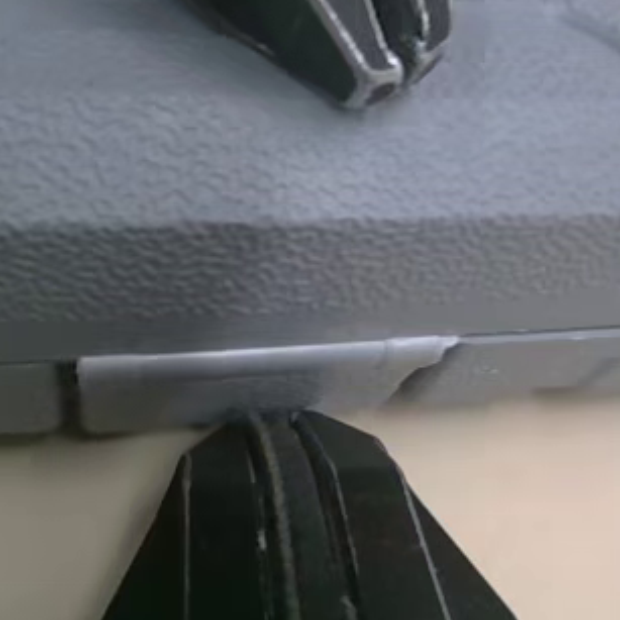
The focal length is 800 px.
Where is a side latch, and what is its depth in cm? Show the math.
Position in the image: (257, 380)
Edges: (74, 397), (409, 377)
Span in pixels = sqrt((409 - 74)^2 + (397 - 377)^2) = 336 px
True span ≈ 3.7 cm
Distance from the camera = focal length * true span / span in pixels = 800 * 3.7 / 336 = 8.8 cm
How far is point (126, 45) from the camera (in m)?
0.070
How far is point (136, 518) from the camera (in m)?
0.095
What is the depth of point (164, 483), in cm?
9.7
